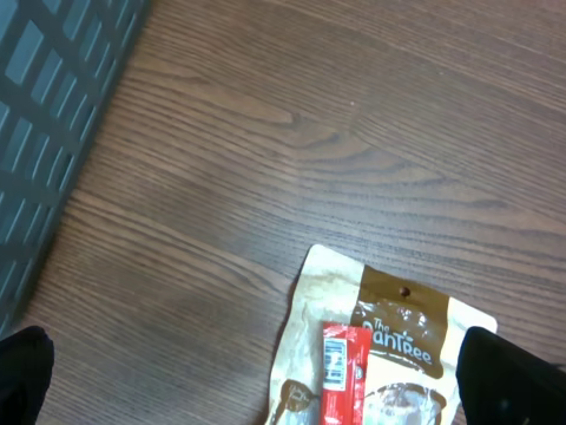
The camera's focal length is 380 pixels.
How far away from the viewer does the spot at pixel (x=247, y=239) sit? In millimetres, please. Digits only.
296

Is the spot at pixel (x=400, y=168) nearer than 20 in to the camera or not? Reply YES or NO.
YES

